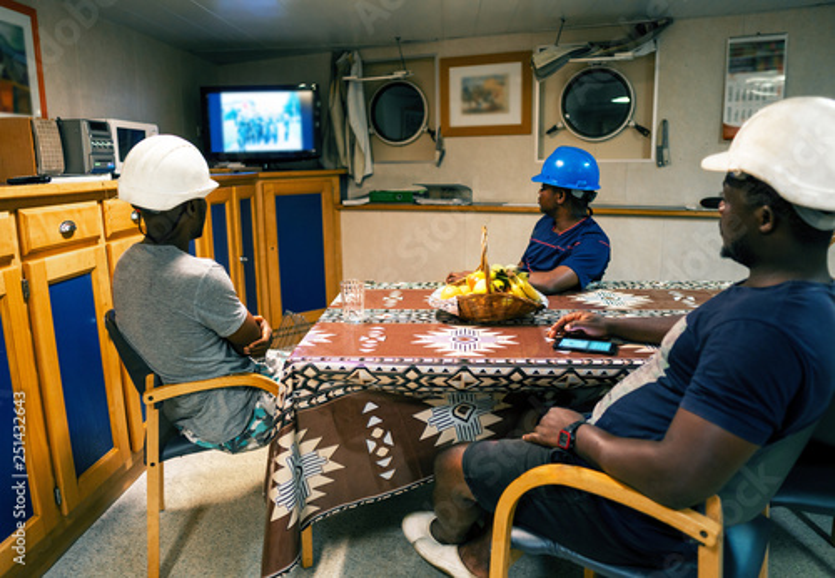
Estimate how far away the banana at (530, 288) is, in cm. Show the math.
Endpoints: (520, 274), (540, 302)
Actual size ≈ 11.9 cm
Size in the image = √((540 - 520)² + (302 - 274)²) = 34 px
Focal length ≈ 580 px
Depth = focal length · actual size / size in the image = 580 · 11.9 / 34 = 203.0 cm
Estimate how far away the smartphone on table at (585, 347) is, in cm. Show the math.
Endpoints: (553, 343), (617, 348)
Actual size ≈ 17.6 cm
Size in the image = √((617 - 553)² + (348 - 343)²) = 64 px
Depth = focal length · actual size / size in the image = 580 · 17.6 / 64 = 159.5 cm
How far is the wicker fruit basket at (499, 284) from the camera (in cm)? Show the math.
Endpoints: (482, 229), (545, 305)
Actual size ≈ 30.7 cm
Size in the image = √((545 - 482)² + (305 - 229)²) = 99 px
Depth = focal length · actual size / size in the image = 580 · 30.7 / 99 = 179.9 cm
